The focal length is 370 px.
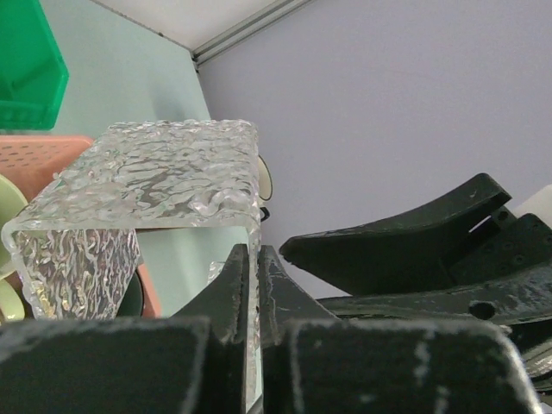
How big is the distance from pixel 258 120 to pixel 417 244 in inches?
26.85

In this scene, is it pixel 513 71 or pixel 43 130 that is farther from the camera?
pixel 513 71

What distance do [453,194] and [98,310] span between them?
193 mm

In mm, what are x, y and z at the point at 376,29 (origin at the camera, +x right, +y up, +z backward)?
(198, 351, -739)

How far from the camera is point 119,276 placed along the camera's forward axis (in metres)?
0.184

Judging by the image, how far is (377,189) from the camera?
767 millimetres

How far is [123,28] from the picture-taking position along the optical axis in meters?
0.635

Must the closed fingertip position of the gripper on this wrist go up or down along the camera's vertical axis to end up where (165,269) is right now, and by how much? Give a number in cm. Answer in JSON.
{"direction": "down", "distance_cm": 7.3}

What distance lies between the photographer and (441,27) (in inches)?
27.60

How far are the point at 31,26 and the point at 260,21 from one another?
1.730ft

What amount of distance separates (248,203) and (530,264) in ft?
0.453

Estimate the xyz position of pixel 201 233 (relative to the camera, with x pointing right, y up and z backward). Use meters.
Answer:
(-0.133, -0.047, -0.653)

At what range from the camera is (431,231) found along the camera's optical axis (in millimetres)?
204

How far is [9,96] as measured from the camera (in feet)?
1.292

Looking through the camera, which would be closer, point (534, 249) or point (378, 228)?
point (534, 249)

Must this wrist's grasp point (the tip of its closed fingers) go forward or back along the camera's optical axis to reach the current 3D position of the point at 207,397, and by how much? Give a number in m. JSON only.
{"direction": "back", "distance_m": 0.111}

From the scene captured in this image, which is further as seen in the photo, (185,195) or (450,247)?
(450,247)

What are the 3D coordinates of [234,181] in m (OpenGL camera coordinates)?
(-0.016, 0.010, -0.139)

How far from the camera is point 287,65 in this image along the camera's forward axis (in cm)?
80.8

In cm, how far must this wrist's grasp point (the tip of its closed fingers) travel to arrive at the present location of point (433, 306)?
7.6

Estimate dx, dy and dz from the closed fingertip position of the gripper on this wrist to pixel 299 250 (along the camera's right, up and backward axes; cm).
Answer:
(2.0, -0.5, -5.7)

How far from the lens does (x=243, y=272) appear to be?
110 mm

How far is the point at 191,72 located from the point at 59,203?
2.456 feet

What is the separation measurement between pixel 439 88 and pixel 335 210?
12.17 inches

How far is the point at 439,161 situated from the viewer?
72.3 cm

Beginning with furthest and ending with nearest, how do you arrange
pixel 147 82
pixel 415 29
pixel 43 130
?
pixel 415 29
pixel 147 82
pixel 43 130

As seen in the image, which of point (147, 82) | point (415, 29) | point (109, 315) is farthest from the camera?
point (415, 29)
